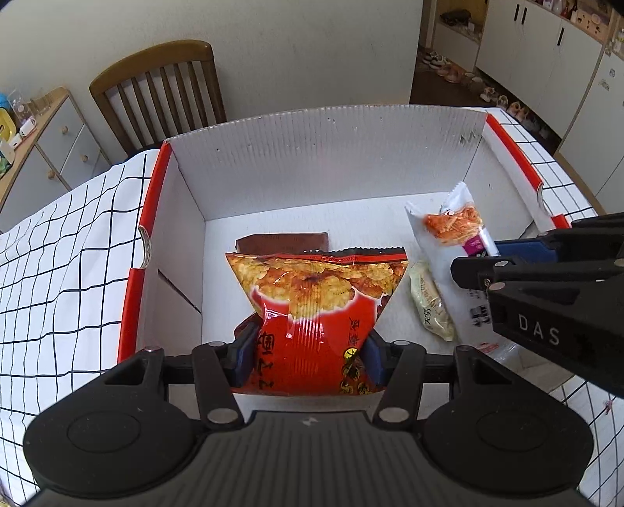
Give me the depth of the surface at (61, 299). ~9.5 in
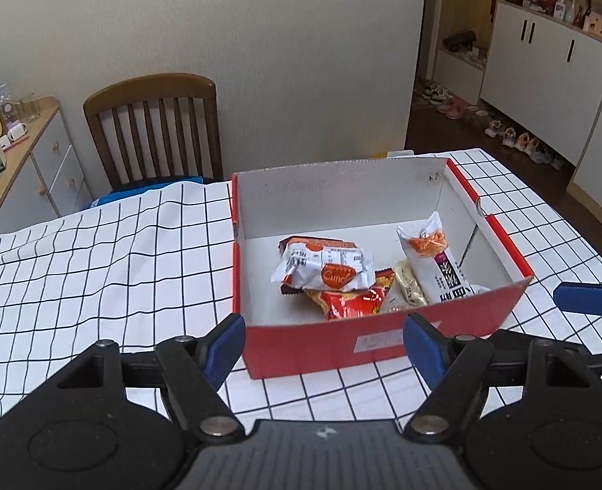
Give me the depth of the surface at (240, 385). ~13.2 in
